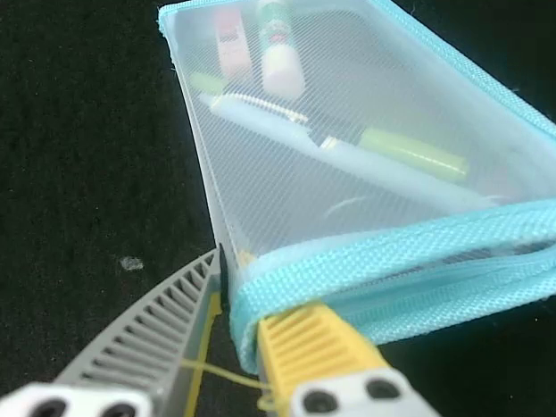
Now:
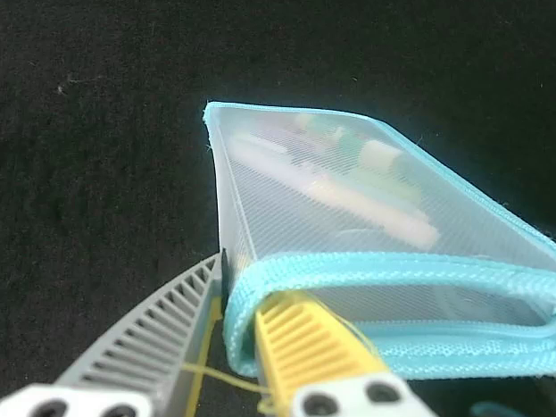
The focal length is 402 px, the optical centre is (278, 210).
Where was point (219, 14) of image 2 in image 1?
out of view
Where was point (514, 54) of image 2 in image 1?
out of view
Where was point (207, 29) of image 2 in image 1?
out of view
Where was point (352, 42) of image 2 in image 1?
out of view
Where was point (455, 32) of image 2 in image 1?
out of view
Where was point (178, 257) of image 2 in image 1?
[82, 250]
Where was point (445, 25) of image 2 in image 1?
out of view
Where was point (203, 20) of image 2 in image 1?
out of view
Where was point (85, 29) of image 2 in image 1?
out of view
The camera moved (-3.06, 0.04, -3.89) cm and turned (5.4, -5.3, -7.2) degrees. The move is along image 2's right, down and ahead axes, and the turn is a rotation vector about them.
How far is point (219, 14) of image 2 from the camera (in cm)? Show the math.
Same point in image 1: out of view, so can't triangulate
Depth by eye ≈ 41.5 cm
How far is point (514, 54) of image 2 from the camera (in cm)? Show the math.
Same point in image 1: out of view, so can't triangulate
Depth by eye ≈ 34.5 cm
